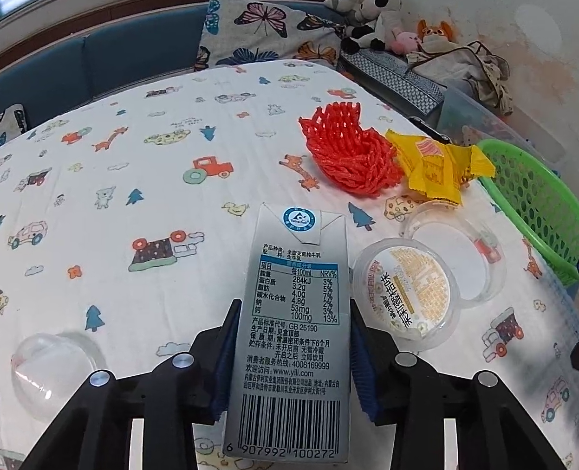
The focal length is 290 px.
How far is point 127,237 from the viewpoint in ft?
0.62

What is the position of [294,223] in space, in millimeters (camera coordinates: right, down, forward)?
(2, -5, 126)

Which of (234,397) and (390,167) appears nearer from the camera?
(234,397)

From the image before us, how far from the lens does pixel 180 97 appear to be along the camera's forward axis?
335 mm

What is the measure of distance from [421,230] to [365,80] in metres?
1.11

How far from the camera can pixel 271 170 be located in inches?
9.80

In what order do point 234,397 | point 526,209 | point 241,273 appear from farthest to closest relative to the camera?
point 526,209, point 241,273, point 234,397

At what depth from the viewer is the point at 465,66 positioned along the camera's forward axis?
0.75m

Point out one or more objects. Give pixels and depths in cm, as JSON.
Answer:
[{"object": "grey milk carton", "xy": [292, 337], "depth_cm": 9.5}, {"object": "lidded cup", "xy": [408, 290], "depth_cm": 15.0}, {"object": "bench", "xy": [116, 178], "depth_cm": 22.8}]

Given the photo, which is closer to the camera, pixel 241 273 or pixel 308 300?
pixel 308 300

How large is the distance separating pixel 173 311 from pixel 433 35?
122.5 cm

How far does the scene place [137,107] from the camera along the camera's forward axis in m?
0.32

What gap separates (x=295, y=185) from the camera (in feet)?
0.78

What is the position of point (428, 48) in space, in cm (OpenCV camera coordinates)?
(53.5, -71.8, 83.4)

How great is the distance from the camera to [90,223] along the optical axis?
195 mm

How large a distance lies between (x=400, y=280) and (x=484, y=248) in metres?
0.13

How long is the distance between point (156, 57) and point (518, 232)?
3.888ft

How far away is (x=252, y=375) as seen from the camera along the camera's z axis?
0.09 meters
